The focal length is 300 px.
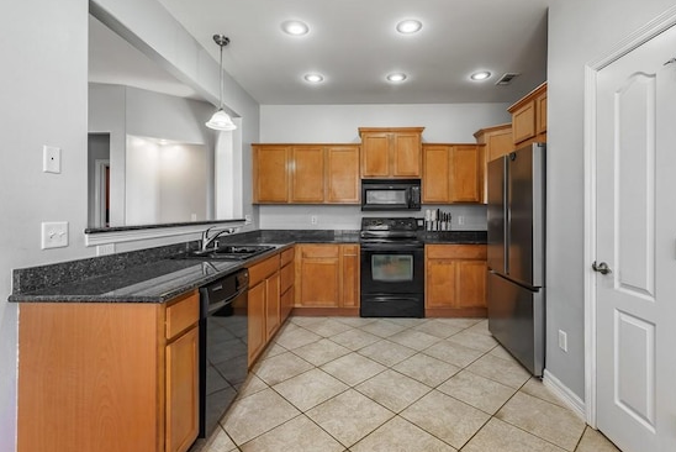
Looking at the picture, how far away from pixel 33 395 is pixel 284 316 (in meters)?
2.11

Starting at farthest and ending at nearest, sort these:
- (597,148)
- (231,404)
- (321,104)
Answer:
1. (321,104)
2. (231,404)
3. (597,148)

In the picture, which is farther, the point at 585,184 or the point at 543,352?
the point at 543,352

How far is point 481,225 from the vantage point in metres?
4.13

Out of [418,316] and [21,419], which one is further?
[418,316]

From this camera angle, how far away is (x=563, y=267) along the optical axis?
1.94 m

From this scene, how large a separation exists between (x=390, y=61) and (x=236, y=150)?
81.2 inches

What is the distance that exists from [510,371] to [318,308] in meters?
2.12

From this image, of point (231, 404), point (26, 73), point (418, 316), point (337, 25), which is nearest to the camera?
point (26, 73)

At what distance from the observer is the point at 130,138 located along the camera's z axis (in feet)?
7.56

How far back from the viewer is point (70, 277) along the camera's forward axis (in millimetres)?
1564

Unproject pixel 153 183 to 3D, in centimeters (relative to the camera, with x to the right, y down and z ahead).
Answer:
(-147, -35, 251)

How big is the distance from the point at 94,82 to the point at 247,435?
2.15 meters

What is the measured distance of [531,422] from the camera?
1.77 metres

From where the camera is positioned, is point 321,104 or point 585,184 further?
point 321,104

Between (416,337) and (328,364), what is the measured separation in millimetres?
1007

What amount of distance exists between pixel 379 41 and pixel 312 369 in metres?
2.80

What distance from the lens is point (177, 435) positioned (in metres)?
1.44

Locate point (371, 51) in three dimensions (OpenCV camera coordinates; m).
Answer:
(0.32, -1.63, 2.75)

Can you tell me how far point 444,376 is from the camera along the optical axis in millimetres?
2315

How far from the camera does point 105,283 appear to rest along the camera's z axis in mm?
1547

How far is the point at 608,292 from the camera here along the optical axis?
1.59 metres

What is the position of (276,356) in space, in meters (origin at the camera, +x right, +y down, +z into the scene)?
(-0.52, 1.12, 2.69)
